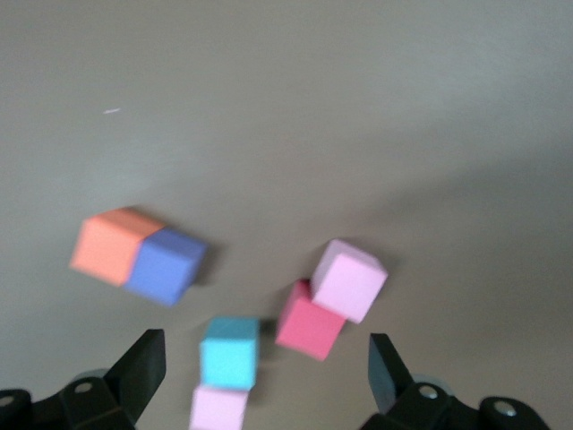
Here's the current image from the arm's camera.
<question>How far left/right must the TCP travel to sit in line with the pink cube at column 218, row 409?</question>
<answer>From here, 7.4 centimetres left.</answer>
<question>Is the robot's tool lined up with the pink block at column 349, row 278, allowing 5 centimetres of error? (yes/no)</question>
<answer>No.</answer>
<question>how far do I still have to push forward to be even with the pink cube at column 218, row 409</question>
<answer>22.8 centimetres.</answer>
<question>How far does the light blue block at column 229, row 344 sit to either side of the jaws?</question>
<answer>Roughly 5.8 centimetres left.</answer>
